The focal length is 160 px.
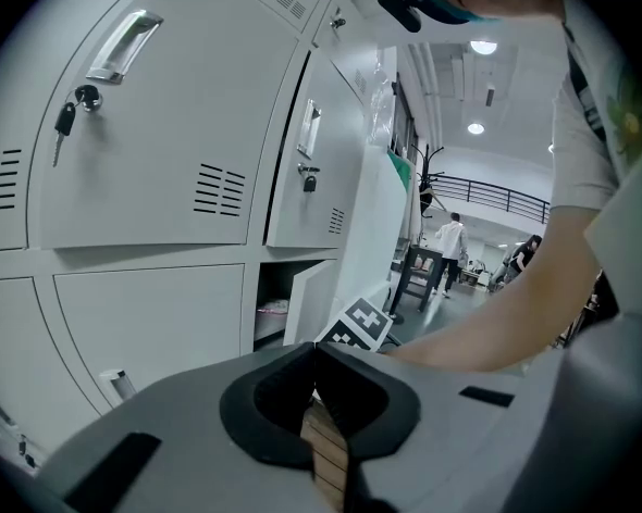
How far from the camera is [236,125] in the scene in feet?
0.56

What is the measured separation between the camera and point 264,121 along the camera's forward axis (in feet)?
0.66

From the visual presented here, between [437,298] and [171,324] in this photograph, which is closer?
[171,324]

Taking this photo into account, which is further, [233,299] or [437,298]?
[437,298]

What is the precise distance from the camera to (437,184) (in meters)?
4.81

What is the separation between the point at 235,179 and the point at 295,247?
156mm

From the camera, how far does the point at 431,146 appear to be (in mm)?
4121

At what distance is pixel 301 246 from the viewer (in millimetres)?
324

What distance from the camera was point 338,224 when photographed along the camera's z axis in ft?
1.42

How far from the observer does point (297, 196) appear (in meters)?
0.28

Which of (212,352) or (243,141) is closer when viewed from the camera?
(243,141)

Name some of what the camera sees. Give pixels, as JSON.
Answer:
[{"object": "small key", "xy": [64, 120]}, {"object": "recessed chrome handle", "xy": [123, 46]}]

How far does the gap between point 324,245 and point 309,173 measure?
17.9 cm

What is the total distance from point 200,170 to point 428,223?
222.33 inches

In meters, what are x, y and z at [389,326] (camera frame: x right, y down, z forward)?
(0.090, 0.092, 0.199)

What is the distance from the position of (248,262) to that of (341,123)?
1.224ft

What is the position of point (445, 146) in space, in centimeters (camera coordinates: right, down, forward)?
(381.7, -338.6, 382.0)

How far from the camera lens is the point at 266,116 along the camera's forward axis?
201 millimetres
